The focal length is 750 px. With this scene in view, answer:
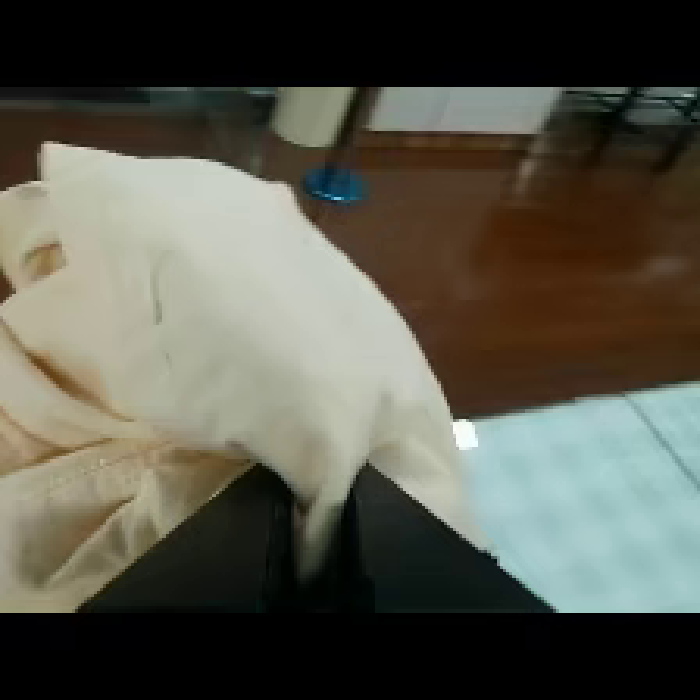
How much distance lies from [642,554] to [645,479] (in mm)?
116

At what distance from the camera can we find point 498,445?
2.899 ft

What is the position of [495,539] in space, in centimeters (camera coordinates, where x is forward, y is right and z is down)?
(78.5, 17.7, 18.5)

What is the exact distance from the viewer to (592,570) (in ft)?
2.59

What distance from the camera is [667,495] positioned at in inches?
35.27

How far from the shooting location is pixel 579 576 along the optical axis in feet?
2.56

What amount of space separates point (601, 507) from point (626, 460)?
0.313 ft

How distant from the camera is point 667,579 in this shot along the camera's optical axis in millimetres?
807

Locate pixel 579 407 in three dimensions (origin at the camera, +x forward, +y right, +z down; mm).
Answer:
(969, 327, 59)

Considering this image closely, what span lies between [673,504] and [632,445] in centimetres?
8.9

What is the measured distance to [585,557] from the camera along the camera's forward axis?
0.80m

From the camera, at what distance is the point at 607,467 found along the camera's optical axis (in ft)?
2.96

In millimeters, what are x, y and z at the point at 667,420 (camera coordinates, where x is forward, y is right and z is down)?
(997, 453, 77)

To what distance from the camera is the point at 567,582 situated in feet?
2.53

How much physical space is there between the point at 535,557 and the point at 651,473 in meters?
0.23

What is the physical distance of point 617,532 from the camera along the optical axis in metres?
0.83

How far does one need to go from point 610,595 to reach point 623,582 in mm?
25
